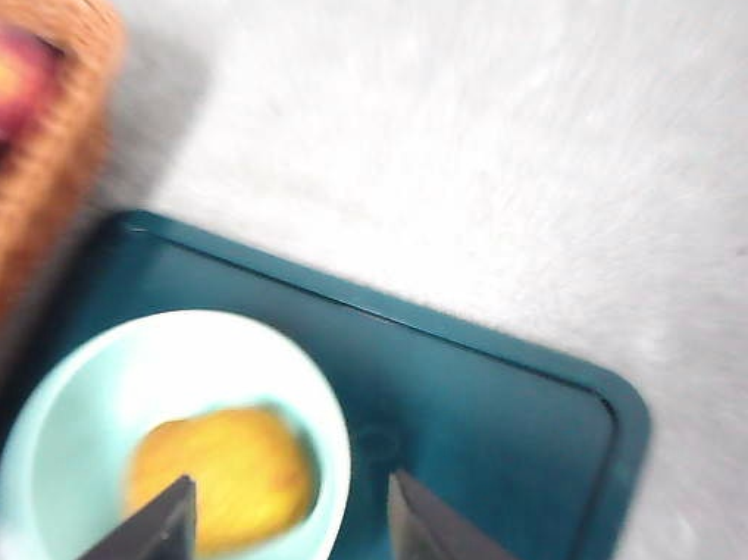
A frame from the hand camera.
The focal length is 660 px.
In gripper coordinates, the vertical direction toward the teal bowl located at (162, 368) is down.
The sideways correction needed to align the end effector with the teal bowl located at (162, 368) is 5 cm to the left.
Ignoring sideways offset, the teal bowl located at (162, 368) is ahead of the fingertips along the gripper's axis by 14 cm.
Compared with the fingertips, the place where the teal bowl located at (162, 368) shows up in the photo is higher.
